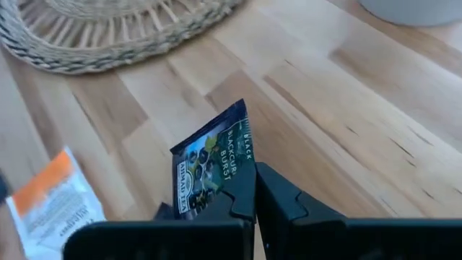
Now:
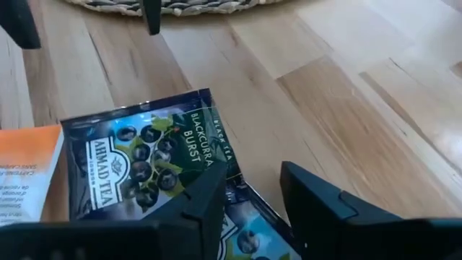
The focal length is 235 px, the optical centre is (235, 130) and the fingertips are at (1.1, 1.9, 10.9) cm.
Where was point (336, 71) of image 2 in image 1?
[247, 80]
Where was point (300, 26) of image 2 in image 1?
[218, 48]
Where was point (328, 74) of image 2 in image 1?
[240, 83]
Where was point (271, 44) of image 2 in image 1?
[199, 69]
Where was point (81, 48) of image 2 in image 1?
[70, 106]
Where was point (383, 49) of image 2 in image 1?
[279, 53]
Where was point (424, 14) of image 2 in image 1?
[310, 15]
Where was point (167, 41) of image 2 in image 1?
[127, 85]
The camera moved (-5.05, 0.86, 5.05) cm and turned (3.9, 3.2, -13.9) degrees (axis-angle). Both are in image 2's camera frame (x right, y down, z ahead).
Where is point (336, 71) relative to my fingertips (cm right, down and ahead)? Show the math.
In image 1: (247, 80)
Lens distortion: small
With the camera's turn undone = (247, 80) rotated by (-3.9, -3.2, 13.9) degrees = (244, 99)
Parallax in x = 244 − 336 = -92 px
Pixels from centre = 244 − 235 = 9 px
Depth = (focal length × move right − pixels from centre × move ahead) / parallax = (235 × (-5.05) − 9 × 5.05) / (-92) = (-1186.75 − 45.45) / (-92) = -1232.2 / (-92) = 13.4 cm
Right of the camera = (x − centre x) × depth / focal length = (336 − 235) × 13.4 / 235 = 5.8 cm
Down from the camera = (y − centre y) × depth / focal length = (71 − 130) × 13.4 / 235 = -3.4 cm
From the fingertips = (right, down, depth) − fingertips = (5.8, -3.4, 13.4) − (1.1, 1.9, 10.9) = (4.7, -5.3, 2.5) cm
Between the fingers? no
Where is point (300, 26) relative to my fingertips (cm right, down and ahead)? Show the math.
In image 1: (218, 48)
Lens distortion: small
With the camera's turn undone = (218, 48) rotated by (-3.9, -3.2, 13.9) degrees = (223, 62)
Parallax in x = 223 − 300 = -77 px
Pixels from centre = 223 − 235 = -12 px
Depth = (focal length × move right − pixels from centre × move ahead) / parallax = (235 × (-5.05) − (-12) × 5.05) / (-77) = (-1186.75 − (-60.6)) / (-77) = -1126.15 / (-77) = 14.6 cm
Right of the camera = (x − centre x) × depth / focal length = (300 − 235) × 14.6 / 235 = 4.0 cm
Down from the camera = (y − centre y) × depth / focal length = (26 − 130) × 14.6 / 235 = -6.5 cm
From the fingertips = (right, down, depth) − fingertips = (4.0, -6.5, 14.6) − (1.1, 1.9, 10.9) = (2.9, -8.4, 3.7) cm
Between the fingers? no
